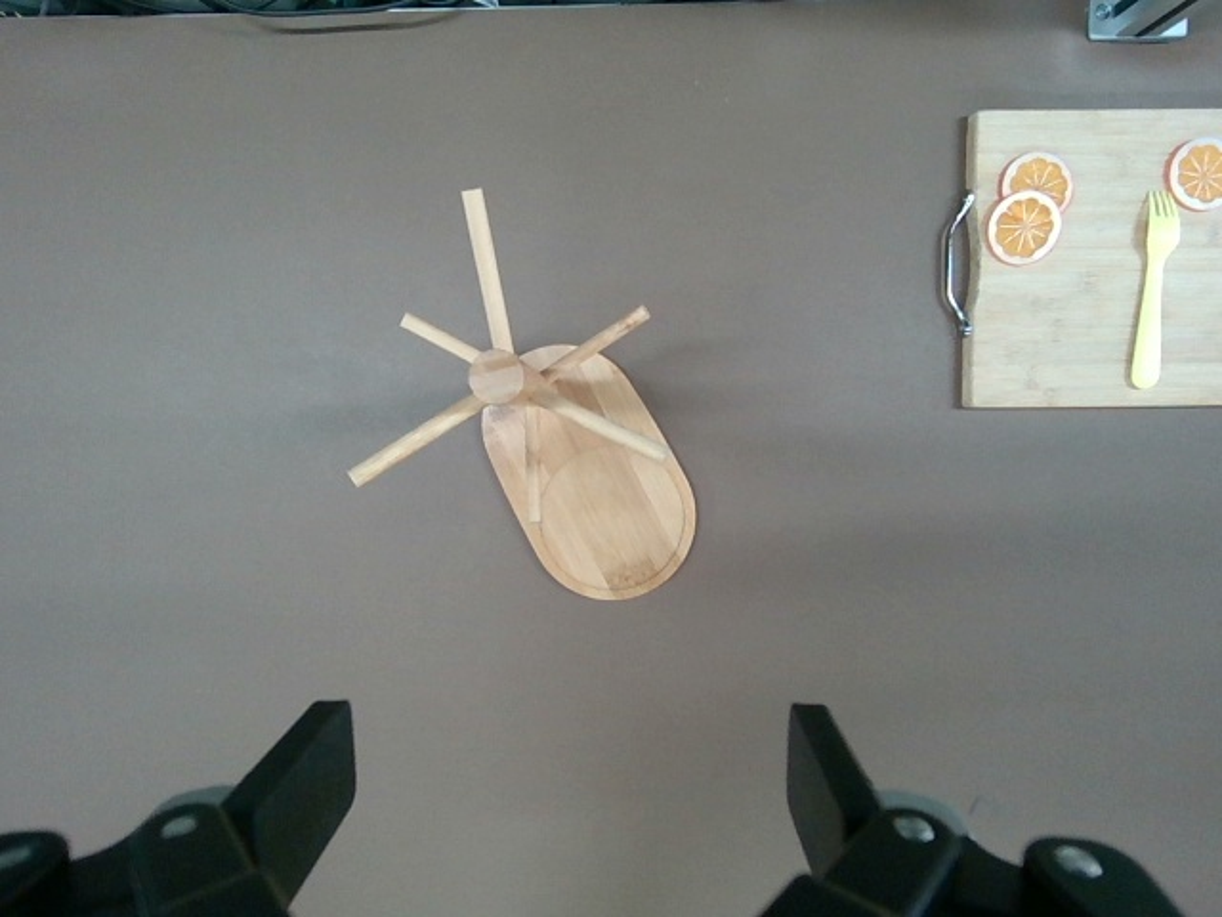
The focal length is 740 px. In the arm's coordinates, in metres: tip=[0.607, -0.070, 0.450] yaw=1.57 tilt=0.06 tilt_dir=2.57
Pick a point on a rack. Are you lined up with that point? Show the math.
Rack: at (592, 495)
Going straight down, the gripper lands at: (588, 521)
Gap right in the image ~ 0.004 m
Gap up in the image ~ 0.021 m
Image right, in the arm's axes = (cos(yaw), sin(yaw)) = (cos(1.57), sin(1.57)) = (0.001, 1.000)
Image up, in the arm's axes = (-sin(yaw), cos(yaw)) = (-1.000, 0.001)
Move = gap right * image right + gap up * image up = 0.004 * (0.001, 1.000) + 0.021 * (-1.000, 0.001) = (-0.021, 0.004) m
New position = tip + move = (0.607, -0.070) + (-0.021, 0.004) = (0.586, -0.066) m
Distance to move = sqrt((-0.021)**2 + 0.004**2) = 0.021 m
Lined up (within 0.02 m)? 0.021 >= 0.02, so no
